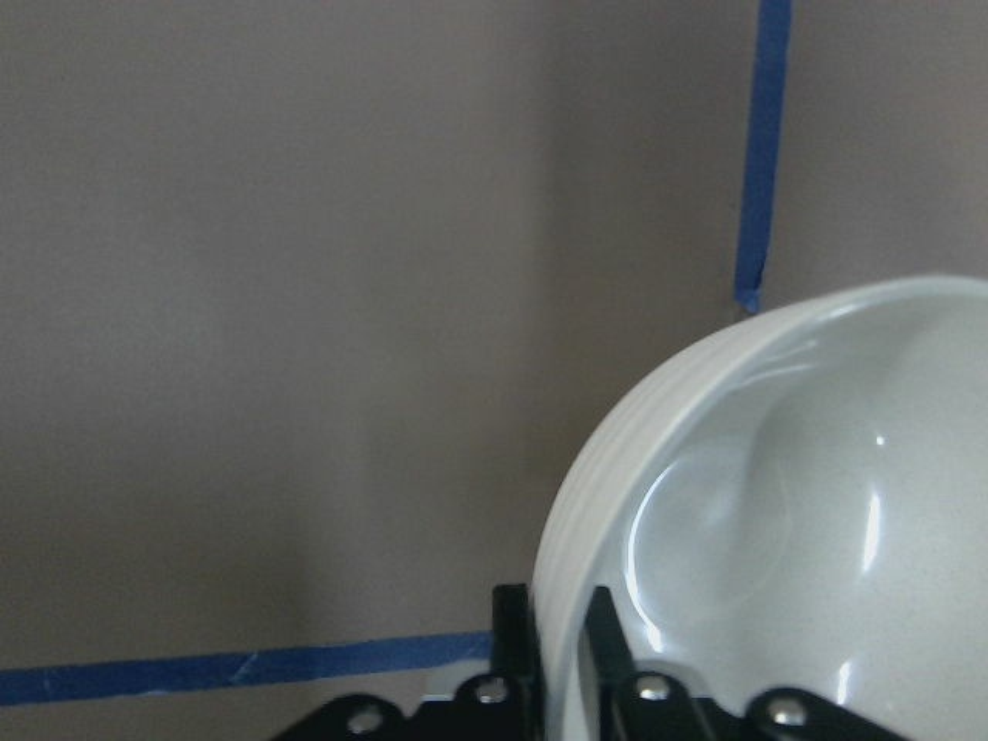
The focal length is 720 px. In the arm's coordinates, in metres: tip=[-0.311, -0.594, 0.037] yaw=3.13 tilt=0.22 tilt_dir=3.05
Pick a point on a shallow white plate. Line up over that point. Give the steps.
Shallow white plate: at (777, 505)
Spot straight below the gripper: (508, 555)
Gap right in the picture ~ 0.079 m
Gap up in the picture ~ 0.010 m
Picture right, in the arm's axes = (cos(yaw), sin(yaw)) = (cos(3.13), sin(3.13)) = (-1.000, 0.012)
Picture up, in the arm's axes = (-sin(yaw), cos(yaw)) = (-0.012, -1.000)
Move = gap right * picture right + gap up * picture up = 0.079 * (-1.000, 0.012) + 0.010 * (-0.012, -1.000) = (-0.079, -0.009) m
Target = tip + move = (-0.311, -0.594) + (-0.079, -0.009) = (-0.390, -0.603) m
Length of the move = sqrt((-0.079)**2 + (-0.009)**2) = 0.080 m
Lined up already (within 0.02 m)? 0.080 >= 0.02, so no
